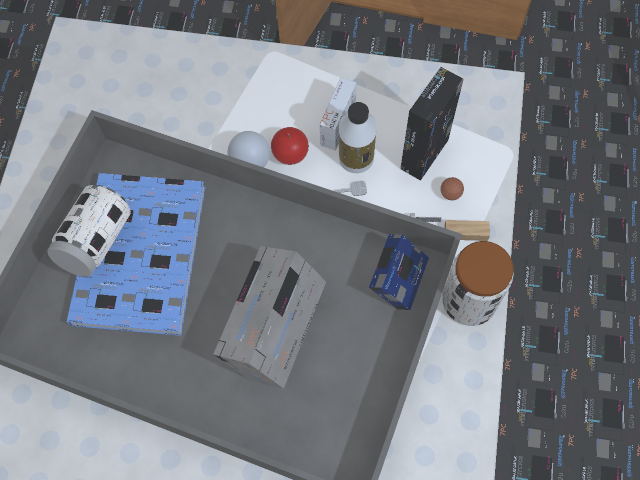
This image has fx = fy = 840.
camera range to the box located at [430, 122]: 1.2 m.
sensor-to-key located at [355, 188] distance: 1.3 m.
sensor-to-ball located at [250, 148] distance: 1.3 m.
